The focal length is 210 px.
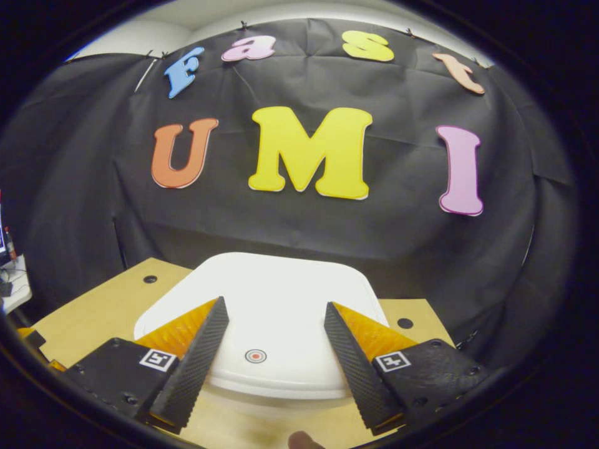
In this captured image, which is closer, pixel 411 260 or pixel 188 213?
pixel 411 260

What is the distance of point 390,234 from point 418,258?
0.139 metres

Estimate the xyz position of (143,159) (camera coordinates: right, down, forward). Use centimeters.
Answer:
(-66.2, -33.1, 62.1)

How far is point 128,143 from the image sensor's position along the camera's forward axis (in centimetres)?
59.7

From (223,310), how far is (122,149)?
103.1 centimetres

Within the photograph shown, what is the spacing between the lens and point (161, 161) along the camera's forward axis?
2.024 feet

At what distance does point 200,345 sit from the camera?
0.081 m

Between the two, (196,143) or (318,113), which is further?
(196,143)

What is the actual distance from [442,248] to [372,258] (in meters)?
0.239

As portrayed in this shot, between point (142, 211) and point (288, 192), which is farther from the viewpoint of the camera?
point (142, 211)

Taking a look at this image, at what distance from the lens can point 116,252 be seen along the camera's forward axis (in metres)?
0.717

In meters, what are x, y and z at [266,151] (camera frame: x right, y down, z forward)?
(-0.095, -0.250, 0.554)

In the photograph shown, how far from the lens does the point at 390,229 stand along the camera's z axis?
0.529 metres

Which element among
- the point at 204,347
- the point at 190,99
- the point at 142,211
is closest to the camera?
the point at 204,347

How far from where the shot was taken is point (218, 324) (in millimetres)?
117

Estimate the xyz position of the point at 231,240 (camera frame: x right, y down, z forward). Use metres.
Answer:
(-0.226, 0.060, 0.640)

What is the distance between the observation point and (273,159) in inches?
21.95

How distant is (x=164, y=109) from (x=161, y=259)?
2.565 ft

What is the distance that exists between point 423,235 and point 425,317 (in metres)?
0.313

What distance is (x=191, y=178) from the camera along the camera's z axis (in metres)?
0.614

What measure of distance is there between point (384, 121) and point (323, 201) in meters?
0.336

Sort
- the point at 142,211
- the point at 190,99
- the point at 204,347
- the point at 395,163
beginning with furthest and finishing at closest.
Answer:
the point at 142,211 > the point at 190,99 > the point at 395,163 > the point at 204,347

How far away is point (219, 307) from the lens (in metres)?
0.128
